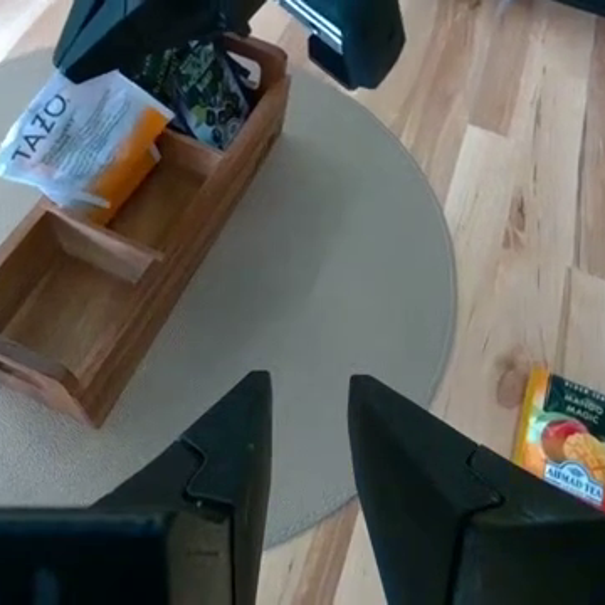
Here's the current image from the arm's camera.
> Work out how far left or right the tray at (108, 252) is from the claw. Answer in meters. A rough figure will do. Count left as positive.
0.10
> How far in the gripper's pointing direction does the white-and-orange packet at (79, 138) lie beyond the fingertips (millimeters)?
175
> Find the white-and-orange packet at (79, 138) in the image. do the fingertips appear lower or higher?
lower
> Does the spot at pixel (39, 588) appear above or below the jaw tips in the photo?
below
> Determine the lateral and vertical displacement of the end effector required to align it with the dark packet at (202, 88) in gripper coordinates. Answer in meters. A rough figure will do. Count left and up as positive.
(0.05, 0.07)
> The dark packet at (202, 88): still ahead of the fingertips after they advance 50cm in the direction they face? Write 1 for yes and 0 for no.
0
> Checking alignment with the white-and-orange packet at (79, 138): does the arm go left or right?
left
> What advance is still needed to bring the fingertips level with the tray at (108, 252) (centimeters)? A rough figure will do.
19
